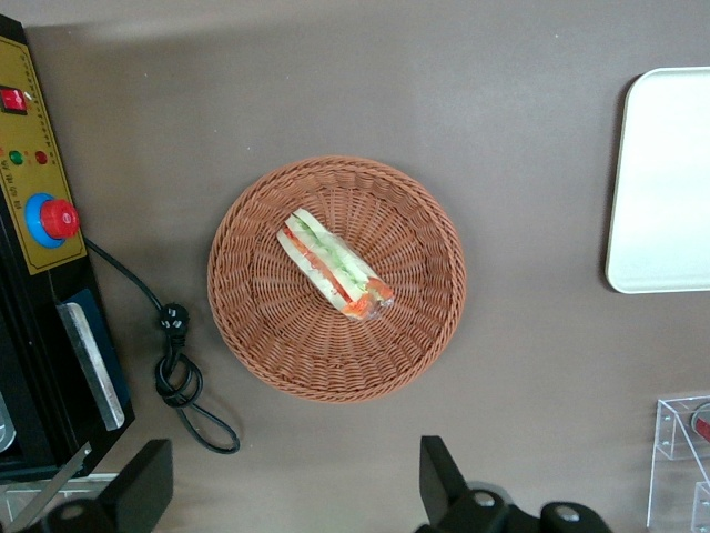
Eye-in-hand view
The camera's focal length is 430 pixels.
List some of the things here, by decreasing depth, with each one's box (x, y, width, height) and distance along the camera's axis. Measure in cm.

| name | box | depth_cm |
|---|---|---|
| clear acrylic box | [647, 395, 63, 138] | 63.5 |
| brown wicker basket | [209, 157, 257, 246] | 54.4 |
| white tray | [607, 68, 103, 225] | 53.7 |
| black power cord | [84, 237, 157, 217] | 52.4 |
| wrapped sandwich | [277, 209, 117, 111] | 43.4 |

